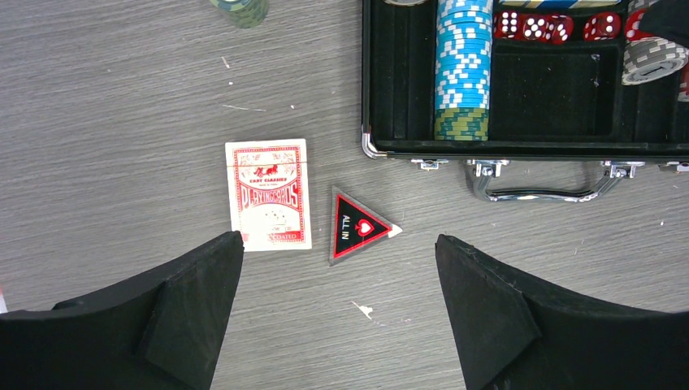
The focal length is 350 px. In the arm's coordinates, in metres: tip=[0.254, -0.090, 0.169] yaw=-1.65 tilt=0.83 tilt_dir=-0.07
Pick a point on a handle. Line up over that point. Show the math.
Handle: pixel (621, 171)
Going straight down, the gripper lands at: (341, 209)
Error right in the image ≈ 0.217 m
Error up in the image ≈ 0.033 m
Image right, in the arm's axes = (cos(yaw), sin(yaw)) = (cos(-1.65), sin(-1.65)) = (-0.079, -0.997)
Image up, in the arm's axes = (-sin(yaw), cos(yaw)) = (0.997, -0.079)
Move = error right · image right + error up · image up = 0.217 · (-0.079, -0.997) + 0.033 · (0.997, -0.079) = (0.016, -0.219) m
Target = tip + move = (0.254, -0.090) + (0.016, -0.219) = (0.270, -0.309) m
Distance to move = √(0.016² + (-0.219)²) = 0.220 m
Already lined up (within 0.02 m)? 0.220 ≥ 0.02, so no
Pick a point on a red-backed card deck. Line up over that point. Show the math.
Red-backed card deck: pixel (266, 162)
Going straight down, the gripper lands at: (341, 209)
Error right in the image ≈ -0.060 m
Error up in the image ≈ 0.038 m
Image right, in the arm's axes = (cos(yaw), sin(yaw)) = (cos(-1.65), sin(-1.65)) = (-0.079, -0.997)
Image up, in the arm's axes = (-sin(yaw), cos(yaw)) = (0.997, -0.079)
Move = error right · image right + error up · image up = -0.060 · (-0.079, -0.997) + 0.038 · (0.997, -0.079) = (0.043, 0.057) m
Target = tip + move = (0.254, -0.090) + (0.043, 0.057) = (0.297, -0.033) m
Distance to move = √(0.043² + 0.057²) = 0.071 m
Already lined up (within 0.02 m)? 0.071 ≥ 0.02, so no
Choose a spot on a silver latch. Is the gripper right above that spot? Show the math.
Silver latch: pixel (426, 164)
Going straight down, the gripper lands at: (341, 209)
Error right in the image ≈ 0.065 m
Error up in the image ≈ 0.037 m
Image right, in the arm's axes = (cos(yaw), sin(yaw)) = (cos(-1.65), sin(-1.65)) = (-0.079, -0.997)
Image up, in the arm's axes = (-sin(yaw), cos(yaw)) = (0.997, -0.079)
Move = error right · image right + error up · image up = 0.065 · (-0.079, -0.997) + 0.037 · (0.997, -0.079) = (0.032, -0.068) m
Target = tip + move = (0.254, -0.090) + (0.032, -0.068) = (0.286, -0.158) m
Distance to move = √(0.032² + (-0.068)²) = 0.075 m
Lined up (within 0.02 m)? 0.075 ≥ 0.02, so no
